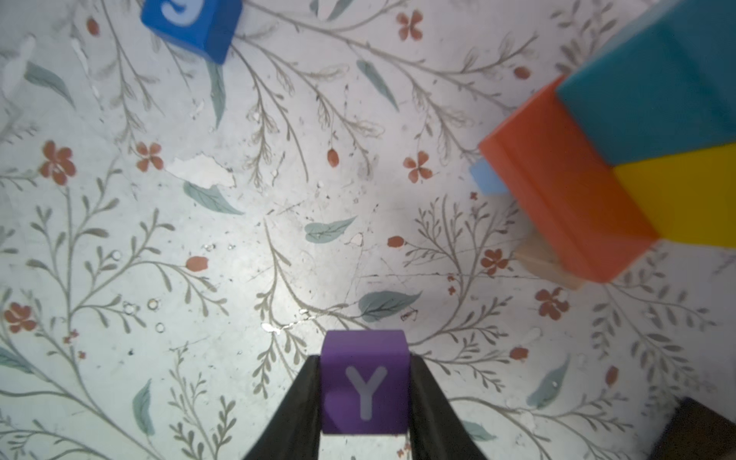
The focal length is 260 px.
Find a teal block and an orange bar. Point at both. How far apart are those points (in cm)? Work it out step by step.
Teal block: pixel (650, 99), depth ≈ 6.1 cm
Orange bar: pixel (591, 222), depth ≈ 8.3 cm
Offset in the image plane ≈ 2.8 cm
Depth offset = 8.3 - 6.1 = 2.2 cm
Distance = sqrt(offset in the image plane^2 + depth offset^2) = sqrt(2.8^2 + 2.2^2) = 3.6 cm
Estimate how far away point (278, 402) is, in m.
0.133
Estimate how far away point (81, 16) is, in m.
0.123
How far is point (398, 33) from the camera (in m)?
0.123
